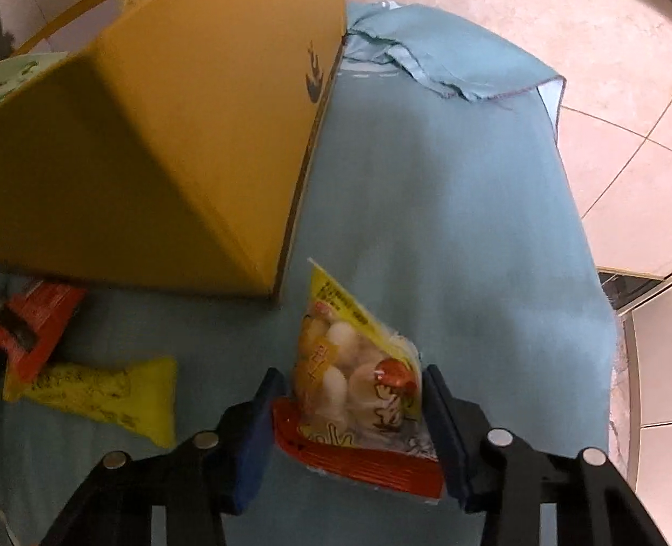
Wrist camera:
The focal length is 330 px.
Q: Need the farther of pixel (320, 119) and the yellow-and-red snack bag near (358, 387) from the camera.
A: pixel (320, 119)
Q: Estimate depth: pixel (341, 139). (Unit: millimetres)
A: 178
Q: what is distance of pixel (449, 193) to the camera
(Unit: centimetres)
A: 15.6
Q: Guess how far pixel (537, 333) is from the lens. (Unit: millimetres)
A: 120
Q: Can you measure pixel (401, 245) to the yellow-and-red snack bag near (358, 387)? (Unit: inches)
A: 2.8
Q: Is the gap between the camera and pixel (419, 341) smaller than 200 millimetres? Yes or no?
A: yes
